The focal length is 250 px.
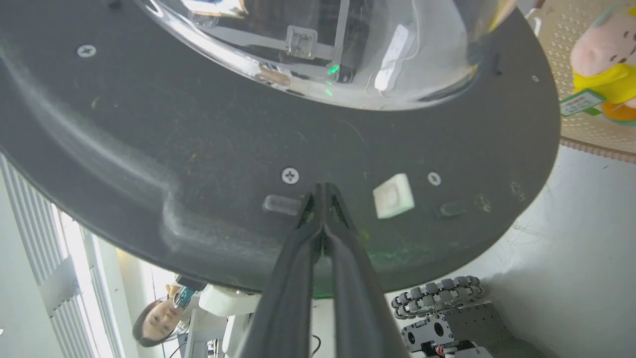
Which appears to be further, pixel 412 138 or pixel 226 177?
pixel 412 138

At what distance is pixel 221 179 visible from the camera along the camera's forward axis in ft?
0.371

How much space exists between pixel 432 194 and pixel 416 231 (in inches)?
1.03

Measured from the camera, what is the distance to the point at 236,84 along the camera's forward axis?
13.9cm

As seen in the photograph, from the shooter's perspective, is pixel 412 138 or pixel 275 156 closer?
pixel 275 156

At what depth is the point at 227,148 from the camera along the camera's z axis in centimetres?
12.1

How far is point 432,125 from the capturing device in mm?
162

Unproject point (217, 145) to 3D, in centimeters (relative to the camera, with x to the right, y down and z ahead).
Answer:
(-4.9, -1.5, 12.0)

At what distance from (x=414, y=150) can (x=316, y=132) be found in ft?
0.204

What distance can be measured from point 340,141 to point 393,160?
0.034 m

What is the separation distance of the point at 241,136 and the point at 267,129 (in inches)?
0.57

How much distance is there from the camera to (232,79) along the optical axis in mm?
140

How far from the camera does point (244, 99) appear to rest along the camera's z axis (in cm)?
13.6

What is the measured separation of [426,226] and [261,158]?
9.5 cm

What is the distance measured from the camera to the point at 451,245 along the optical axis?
0.427 feet

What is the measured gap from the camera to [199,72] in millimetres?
135

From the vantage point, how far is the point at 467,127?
0.166 m

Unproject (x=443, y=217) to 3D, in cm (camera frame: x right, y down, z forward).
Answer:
(7.1, 2.3, 13.6)

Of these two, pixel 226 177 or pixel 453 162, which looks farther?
pixel 453 162

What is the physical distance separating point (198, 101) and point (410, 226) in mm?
130

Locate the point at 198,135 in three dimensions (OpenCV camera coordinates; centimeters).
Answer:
(-5.8, -2.0, 11.9)
